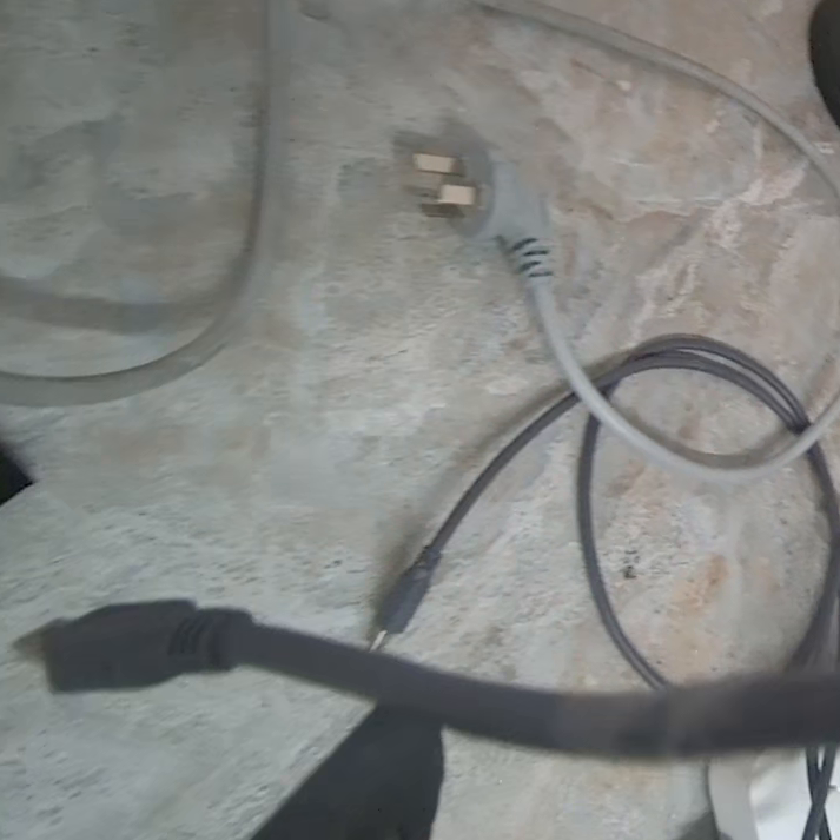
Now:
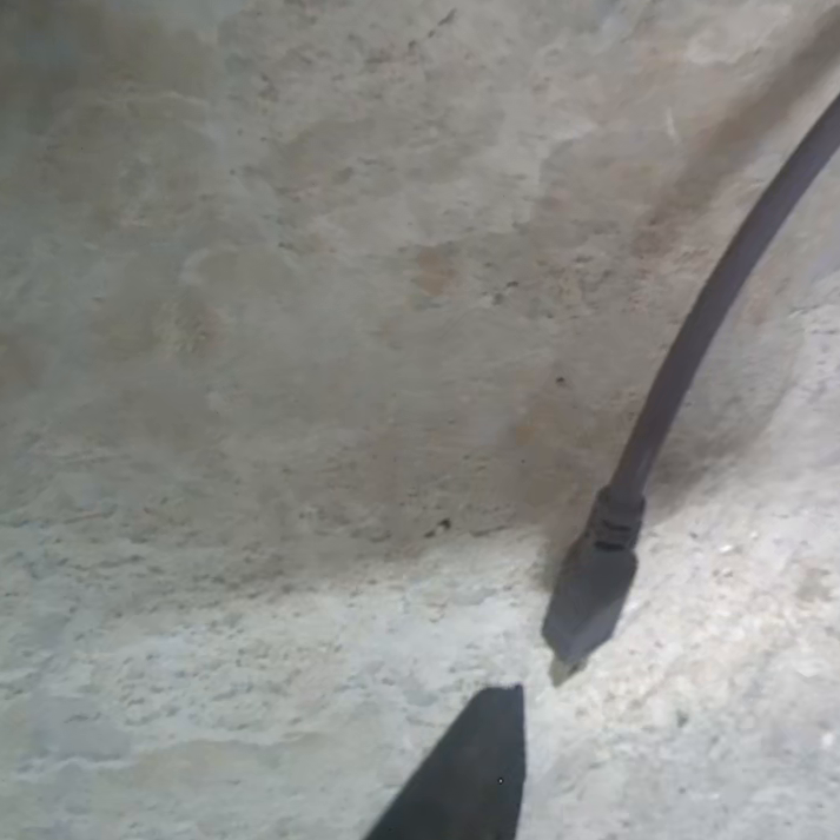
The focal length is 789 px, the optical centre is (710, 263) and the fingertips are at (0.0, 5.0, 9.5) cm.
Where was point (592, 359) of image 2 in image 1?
[422, 500]
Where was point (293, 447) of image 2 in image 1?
[282, 508]
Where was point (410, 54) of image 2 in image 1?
[384, 360]
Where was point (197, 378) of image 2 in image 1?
[252, 465]
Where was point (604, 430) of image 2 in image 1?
[420, 533]
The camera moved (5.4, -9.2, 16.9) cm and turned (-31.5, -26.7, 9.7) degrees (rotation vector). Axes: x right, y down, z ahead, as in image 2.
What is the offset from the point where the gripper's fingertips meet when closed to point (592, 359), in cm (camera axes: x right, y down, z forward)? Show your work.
Match in image 1: (422, 500)
Lens distortion: small, but non-square pixels can throw off triangulation
Estimated depth ~ 11.7 cm
Right of the camera = (x - centre x) * depth / focal length = (592 - 710) * 11.7 / 789 = -1.7 cm
Down from the camera = (y - centre y) * depth / focal length = (359 - 263) * 11.7 / 789 = 1.4 cm
From the fingertips = (right, down, depth) - fingertips = (-1.7, 1.4, 11.7) - (0.0, 5.0, 9.5) = (-1.7, -3.6, 2.2) cm
Between the fingers? no
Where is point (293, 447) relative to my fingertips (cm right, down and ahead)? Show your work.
Match in image 1: (282, 508)
Lens distortion: small
With the camera's turn undone = (282, 508) rotated by (31.5, 26.7, -9.7) degrees = (701, 85)
Shift in x = 701 - 293 = 408 px
Pixels from centre = 701 - 710 = -9 px
Depth = (focal length * move right - pixels from centre * move ahead) / shift = (789 * 5.4 - (-9) * 16.9) / 408 = (4260.6 - (-152.1)) / 408 = 4412.7 / 408 = 10.8 cm
Right of the camera ~ -5.7 cm
Down from the camera ~ 2.3 cm
From the fingertips = (right, down, depth) - fingertips = (-5.7, 2.3, 10.8) - (0.0, 5.0, 9.5) = (-5.7, -2.7, 1.3) cm
Between the fingers? no
